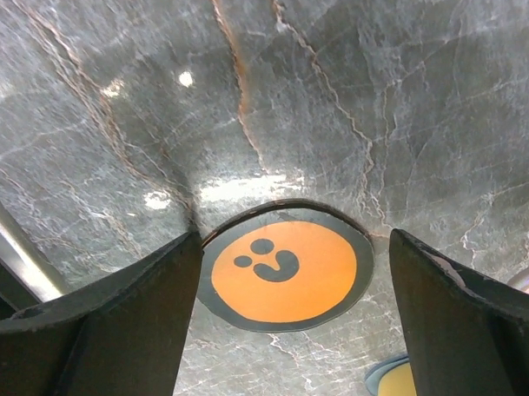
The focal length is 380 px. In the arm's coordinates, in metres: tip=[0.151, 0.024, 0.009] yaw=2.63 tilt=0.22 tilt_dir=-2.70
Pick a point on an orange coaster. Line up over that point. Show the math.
Orange coaster: at (287, 263)
Going straight down, the gripper lands at: (291, 231)
Offset right in the image ~ -0.002 m
Offset up in the image ~ -0.021 m
Image right, in the arm's axes = (cos(yaw), sin(yaw)) = (cos(2.63), sin(2.63)) = (-0.872, 0.490)
Image up, in the arm's axes = (-sin(yaw), cos(yaw)) = (-0.490, -0.872)
Move = offset right * image right + offset up * image up = -0.002 * (-0.872, 0.490) + (-0.021) * (-0.490, -0.872) = (0.012, 0.017) m
New position = tip + move = (0.151, 0.024) + (0.012, 0.017) = (0.163, 0.041) m
Length of the move = sqrt(0.012**2 + 0.017**2) = 0.021 m
Lined up before the move (within 0.02 m)? 0.021 >= 0.02, so no
